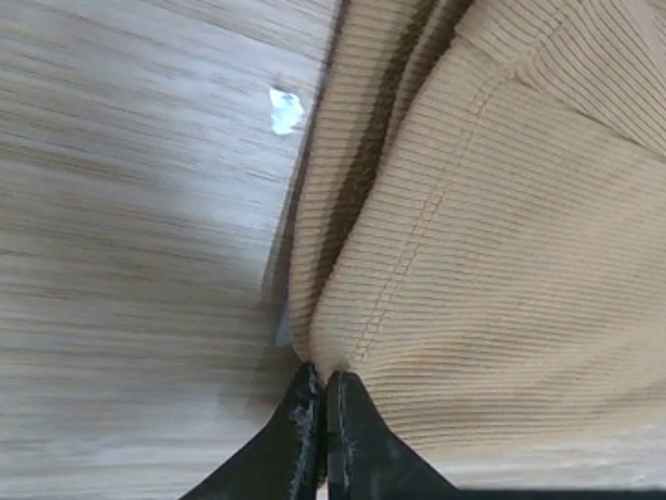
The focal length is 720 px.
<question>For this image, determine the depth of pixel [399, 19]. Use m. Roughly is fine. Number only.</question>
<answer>0.13</answer>
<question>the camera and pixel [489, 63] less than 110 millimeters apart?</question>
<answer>no</answer>
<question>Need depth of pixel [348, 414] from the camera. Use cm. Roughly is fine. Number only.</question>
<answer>11</answer>
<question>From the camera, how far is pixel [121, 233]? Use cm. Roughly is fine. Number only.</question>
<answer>12</answer>
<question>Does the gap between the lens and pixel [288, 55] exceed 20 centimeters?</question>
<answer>no</answer>
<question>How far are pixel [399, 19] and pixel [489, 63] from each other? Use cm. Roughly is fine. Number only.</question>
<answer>2</answer>
